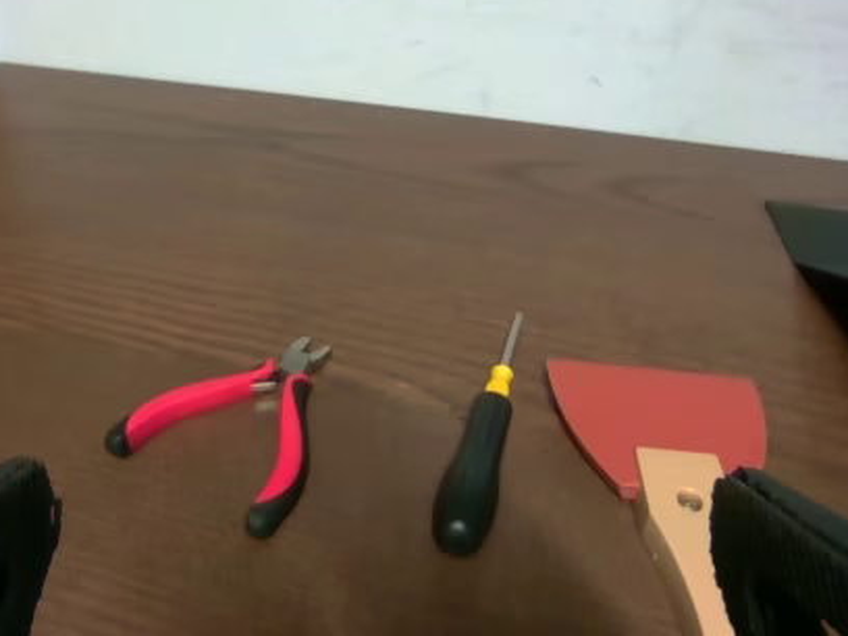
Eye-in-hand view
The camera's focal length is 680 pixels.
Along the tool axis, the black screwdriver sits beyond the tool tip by 12.6 centimetres.
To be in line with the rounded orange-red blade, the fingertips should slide 10.9 centimetres to the right.
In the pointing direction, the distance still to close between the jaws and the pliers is 18.0 centimetres.
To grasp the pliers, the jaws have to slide left.
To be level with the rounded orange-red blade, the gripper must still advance 17.5 centimetres.
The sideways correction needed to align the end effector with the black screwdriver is 3.2 centimetres to the right.
